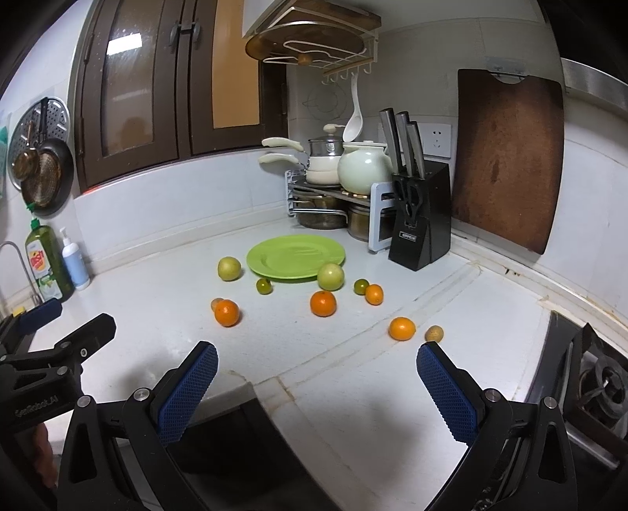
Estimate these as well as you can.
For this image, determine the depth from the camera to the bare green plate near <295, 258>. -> About 0.547 m.
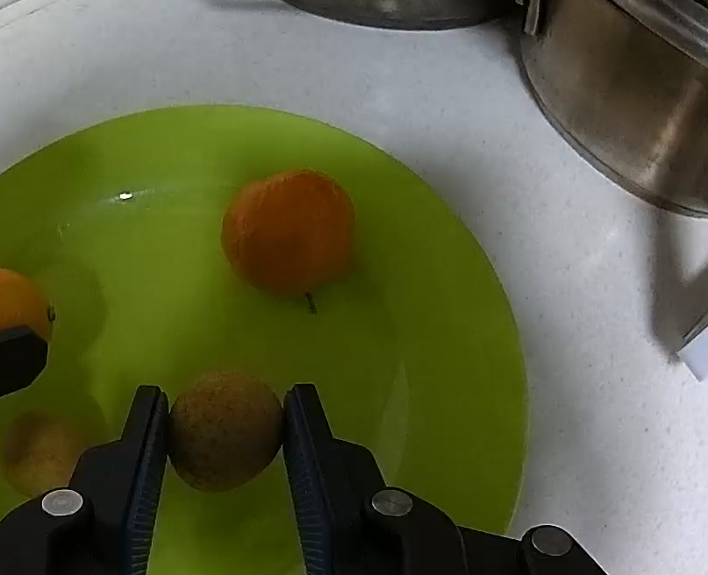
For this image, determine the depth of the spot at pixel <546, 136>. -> About 0.225 m.
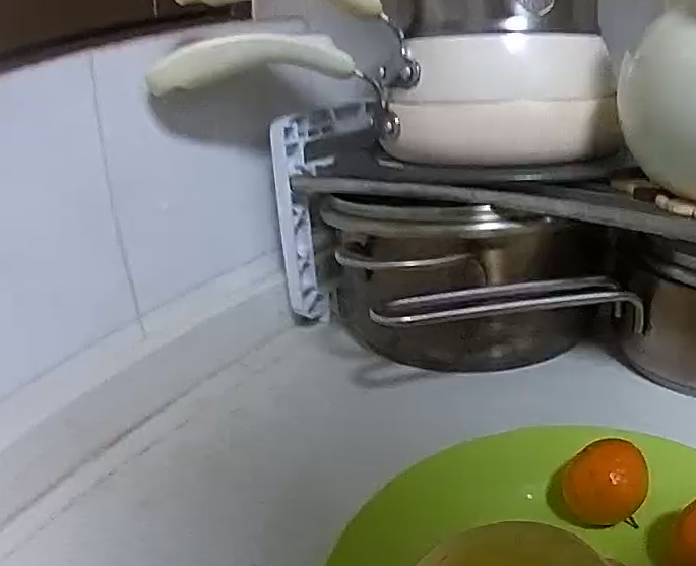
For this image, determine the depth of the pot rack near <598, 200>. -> About 0.317 m.
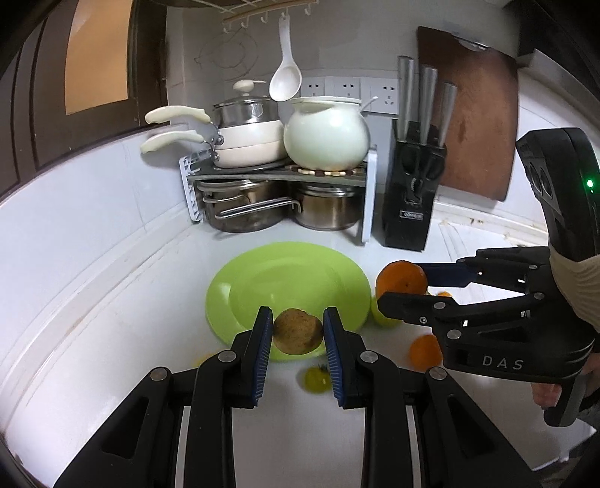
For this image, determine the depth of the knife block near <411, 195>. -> About 0.356 m.
